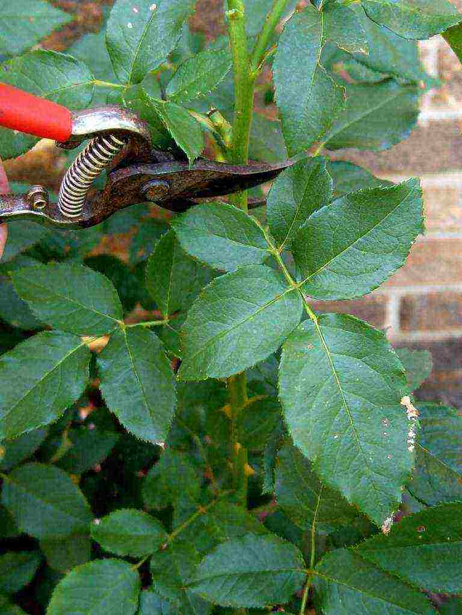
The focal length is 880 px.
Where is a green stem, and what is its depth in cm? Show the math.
Location: (236, 445)
Edge pixels: (237, 375), (243, 506)
Size in the image = √((243 − 237)² + (506 − 375)²) = 131 px
Real size ≈ 5.1 cm
Depth = focal length × real size ÷ size in the image = 880 × 5.1 ÷ 131 = 34.3 cm
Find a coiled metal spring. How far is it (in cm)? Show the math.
Location: (86, 172)
Edge pixels: (61, 212), (111, 134)
Size in the image = √((111 − 61)² + (212 − 134)²) = 93 px
Real size ≈ 2.7 cm
Depth = focal length × real size ÷ size in the image = 880 × 2.7 ÷ 93 = 25.5 cm
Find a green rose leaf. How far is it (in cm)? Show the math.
Location: (349, 410)
Edge pixels: (317, 318), (384, 519)
Size in the image = √((384 − 317)² + (519 − 318)²) = 212 px
Real size ≈ 5.9 cm
Depth = focal length × real size ÷ size in the image = 880 × 5.9 ÷ 212 = 24.5 cm
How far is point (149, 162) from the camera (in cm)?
26.7
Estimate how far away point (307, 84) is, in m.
0.247
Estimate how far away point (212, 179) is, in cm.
27.3
